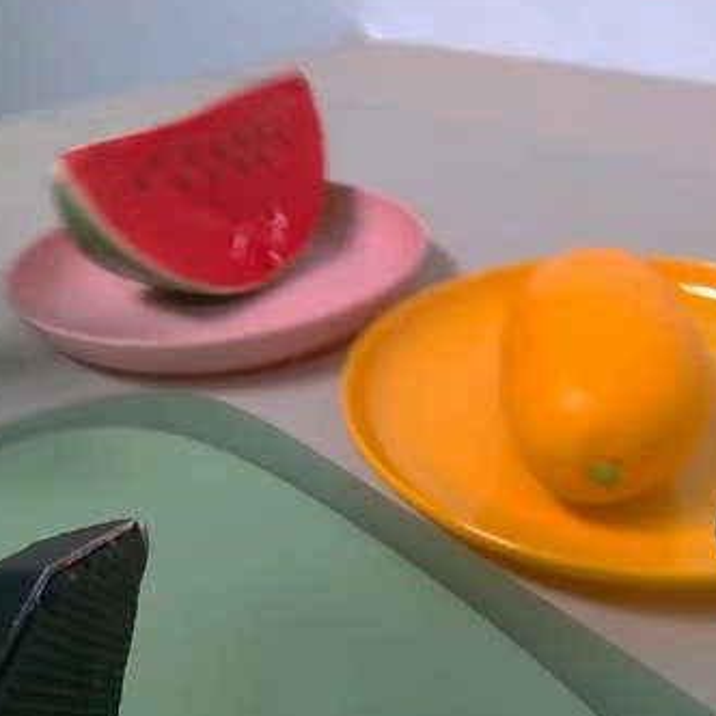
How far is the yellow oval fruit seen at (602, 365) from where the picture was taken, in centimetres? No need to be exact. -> 23 centimetres
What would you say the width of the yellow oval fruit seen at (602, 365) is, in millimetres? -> 57 millimetres
